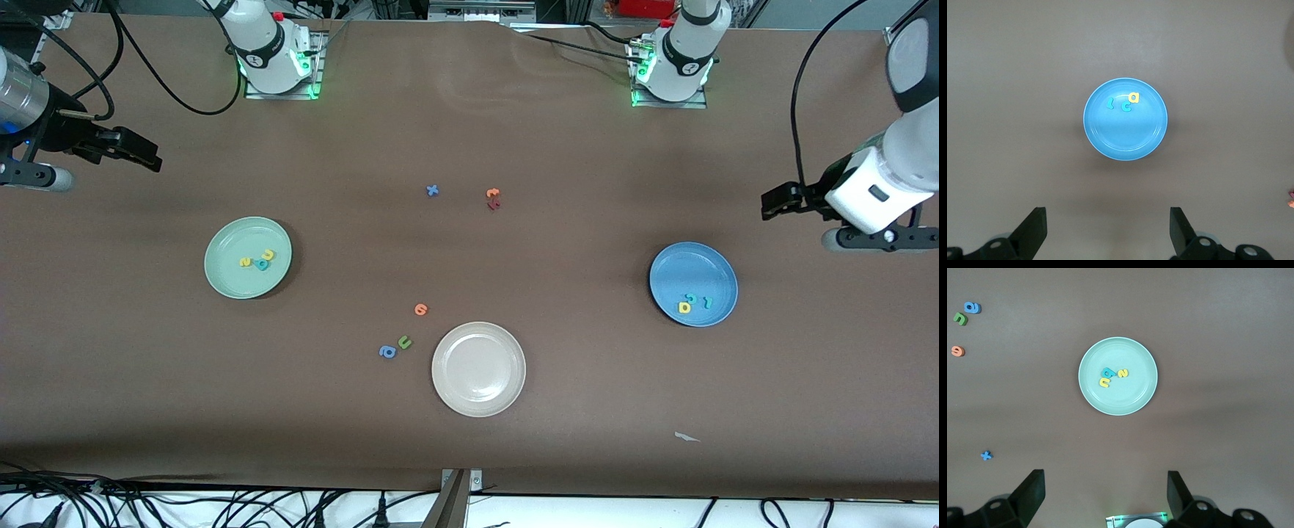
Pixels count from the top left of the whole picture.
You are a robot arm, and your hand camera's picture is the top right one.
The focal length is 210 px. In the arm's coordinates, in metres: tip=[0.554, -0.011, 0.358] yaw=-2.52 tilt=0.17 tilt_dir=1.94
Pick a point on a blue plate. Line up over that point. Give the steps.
Blue plate: at (1125, 135)
Where the gripper would land: (1124, 120)
Offset right in the image ≈ 0.003 m
Offset up in the image ≈ -0.039 m
Image right, in the arm's axes = (cos(yaw), sin(yaw)) = (cos(-2.52), sin(-2.52)) = (-0.813, -0.582)
Image up, in the arm's axes = (-sin(yaw), cos(yaw)) = (0.582, -0.813)
Move = offset right * image right + offset up * image up = 0.003 * (-0.813, -0.582) + (-0.039) * (0.582, -0.813) = (-0.025, 0.030) m
Target = tip + move = (0.554, -0.011) + (-0.025, 0.030) = (0.529, 0.019) m
Length of the move = sqrt((-0.025)^2 + 0.030^2) = 0.039 m
Already lined up (within 0.02 m)? 0.039 >= 0.02, so no
